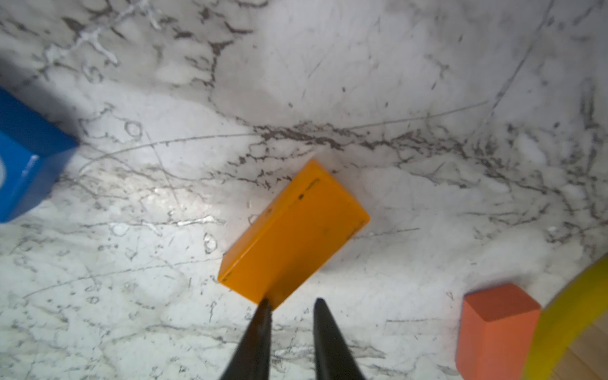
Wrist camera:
Measured in 3D, the distance from pixel (x=259, y=359) to pixel (x=28, y=131) is 9.4 centimetres.
In this image, the depth of pixel (x=194, y=81) is roughly 7.3 centimetres.
From the lens, pixel (x=28, y=131) is about 6.4 centimetres away.
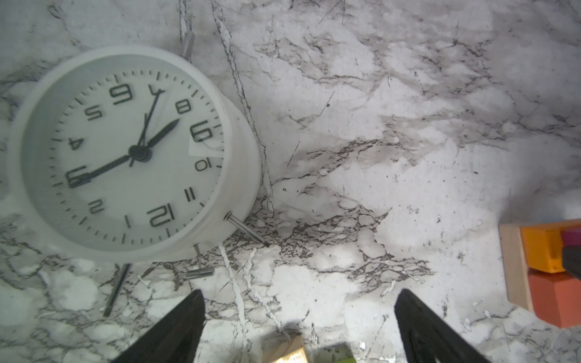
Measured in 3D, the distance from pixel (x=402, y=183) to pixel (x=139, y=220) is 17.6 centimetres.
In this image, the depth of pixel (x=409, y=184) is roughly 16.5 centimetres.
From the lens, pixel (x=238, y=289) is about 14.7 centimetres away.
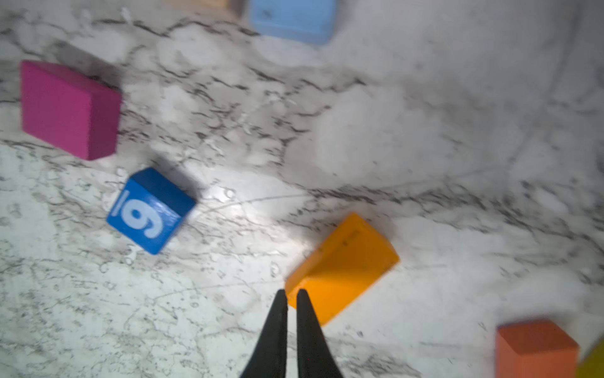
Measured in 3D, the distance from pixel (x=420, y=222) to pixel (x=280, y=199) is 7.3 centimetres.
In this image, the depth of pixel (x=107, y=219) is roughly 10.5 centimetres.
From the lens, pixel (x=234, y=111) is about 9.8 centimetres away.
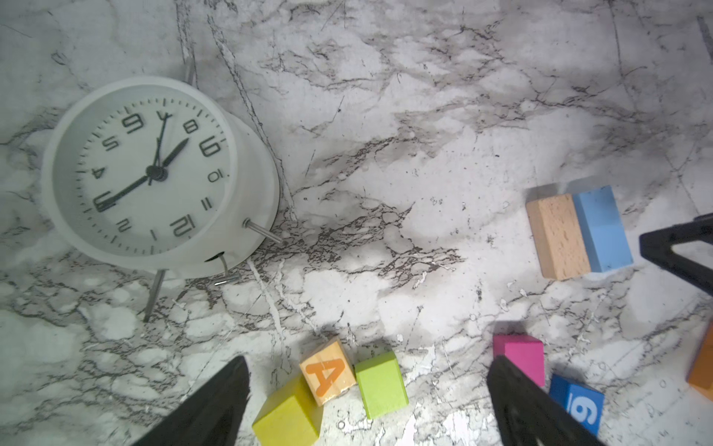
Measured in 3D, the distance from pixel (x=507, y=136) to pixel (x=231, y=135) is 20.8 centimetres.
In this image, the depth of pixel (x=507, y=136) is roughly 21.1 centimetres.
From the lens, pixel (x=542, y=313) is about 19.9 centimetres away.
